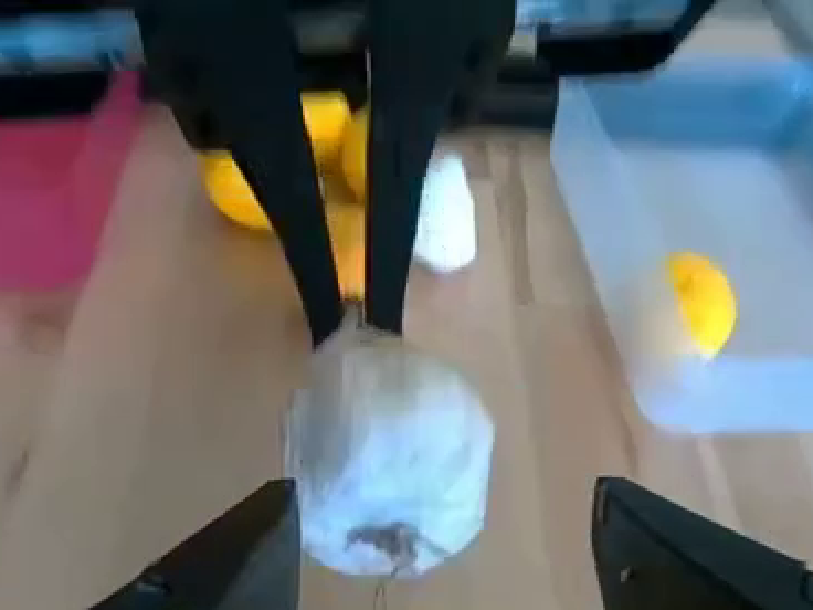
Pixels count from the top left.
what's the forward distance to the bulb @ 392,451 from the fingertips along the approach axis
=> 19 millimetres
